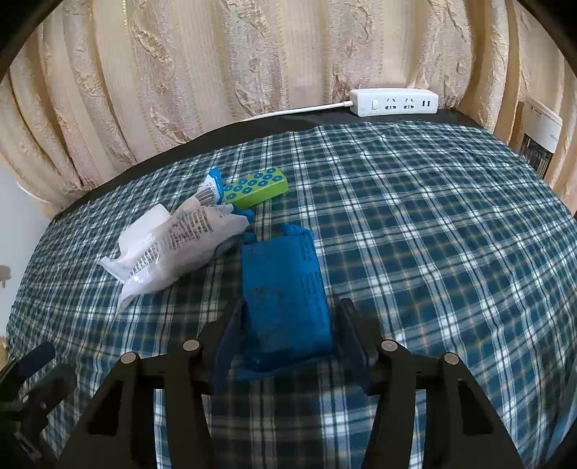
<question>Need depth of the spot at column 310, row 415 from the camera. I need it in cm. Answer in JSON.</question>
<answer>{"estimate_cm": 9.0}</answer>
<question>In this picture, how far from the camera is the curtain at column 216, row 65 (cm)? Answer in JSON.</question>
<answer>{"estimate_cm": 25.0}</answer>
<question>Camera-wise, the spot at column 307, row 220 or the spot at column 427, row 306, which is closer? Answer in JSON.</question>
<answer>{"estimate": "spot at column 427, row 306"}</answer>
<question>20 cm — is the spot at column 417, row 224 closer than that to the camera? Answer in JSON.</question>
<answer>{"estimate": true}</answer>
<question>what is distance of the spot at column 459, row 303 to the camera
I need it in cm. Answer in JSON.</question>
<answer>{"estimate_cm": 10.9}</answer>
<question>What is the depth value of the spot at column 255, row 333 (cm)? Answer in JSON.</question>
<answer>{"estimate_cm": 10.4}</answer>
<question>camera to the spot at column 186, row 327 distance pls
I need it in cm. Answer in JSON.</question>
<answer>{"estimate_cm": 13.5}</answer>
